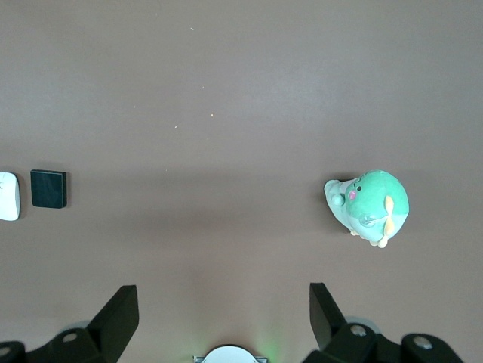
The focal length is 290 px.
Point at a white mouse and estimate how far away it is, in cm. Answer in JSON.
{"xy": [9, 183], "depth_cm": 65.1}
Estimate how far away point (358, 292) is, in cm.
69.2
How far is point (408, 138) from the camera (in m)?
0.62
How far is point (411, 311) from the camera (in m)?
0.70
